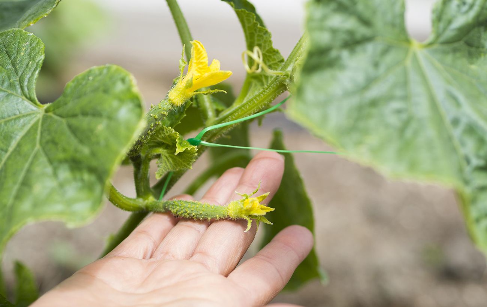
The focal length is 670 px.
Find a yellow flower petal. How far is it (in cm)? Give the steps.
Position in the image: (196, 76)
Opposite edges: (174, 104), (213, 59)
Size in pixels = sqrt((213 - 174)^2 + (104 - 59)^2) = 60 px
Real size: about 3.5 cm
Distance = focal length * real size / size in pixels = 670 * 3.5 / 60 = 39.1 cm
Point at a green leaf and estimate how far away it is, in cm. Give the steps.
Position in the image: (293, 215)
Opposite edges: (278, 130), (303, 283)
Size in pixels = sqrt((303 - 278)^2 + (283 - 130)^2) = 155 px
Real size: about 12.2 cm
Distance = focal length * real size / size in pixels = 670 * 12.2 / 155 = 52.7 cm
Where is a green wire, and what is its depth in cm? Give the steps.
Position in the image: (236, 121)
Opposite edges: (167, 175), (341, 153)
Size in pixels = sqrt((341 - 167)^2 + (175 - 153)^2) = 175 px
Real size: about 11.0 cm
Distance = focal length * real size / size in pixels = 670 * 11.0 / 175 = 42.1 cm
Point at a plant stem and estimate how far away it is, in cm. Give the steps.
Position in the image: (224, 116)
Opposite edges: (107, 253), (304, 35)
Size in pixels = sqrt((304 - 107)^2 + (253 - 35)^2) = 294 px
Real size: about 18.5 cm
Distance = focal length * real size / size in pixels = 670 * 18.5 / 294 = 42.2 cm
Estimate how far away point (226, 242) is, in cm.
42.8
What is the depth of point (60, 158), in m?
0.340
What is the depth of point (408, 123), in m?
0.328
